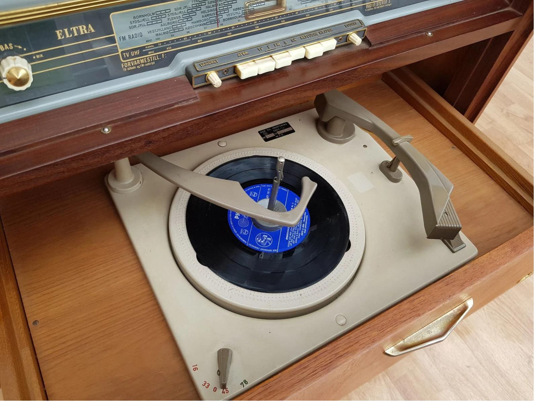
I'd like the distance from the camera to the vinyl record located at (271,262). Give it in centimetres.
approx. 64cm
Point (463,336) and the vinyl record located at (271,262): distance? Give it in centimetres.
approx. 39cm
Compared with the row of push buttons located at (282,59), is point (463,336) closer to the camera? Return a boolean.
false
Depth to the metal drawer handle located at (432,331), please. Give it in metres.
approx. 0.67m
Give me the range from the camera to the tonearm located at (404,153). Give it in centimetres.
approx. 70cm
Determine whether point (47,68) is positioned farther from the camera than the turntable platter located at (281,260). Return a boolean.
false
